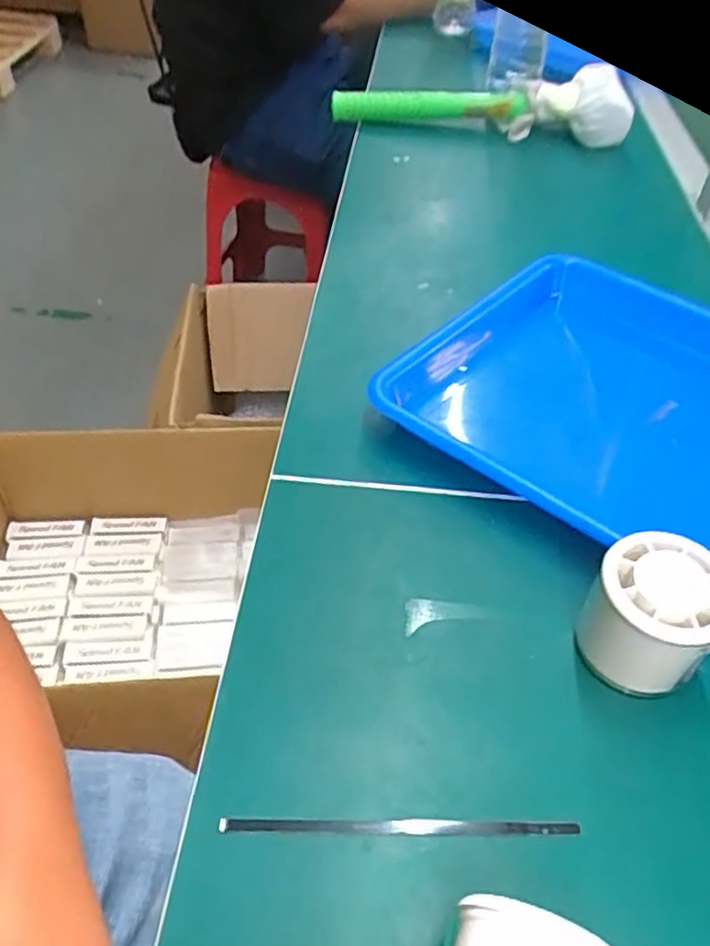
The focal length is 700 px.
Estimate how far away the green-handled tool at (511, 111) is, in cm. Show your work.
Edges: (333, 120), (626, 91)
Actual span parallel to the image plane ≈ 32.4 cm
Apparent span = √((626 - 333)² + (120 - 91)²) = 294 px
Distance = focal length × actual span / apparent span = 700 × 32.4 / 294 = 77.1 cm
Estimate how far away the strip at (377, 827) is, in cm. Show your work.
Edges: (218, 827), (580, 827)
Actual span parallel to the image plane ≈ 15.2 cm
Apparent span = 580 - 218 = 362 px
Distance = focal length × actual span / apparent span = 700 × 15.2 / 362 = 29.4 cm
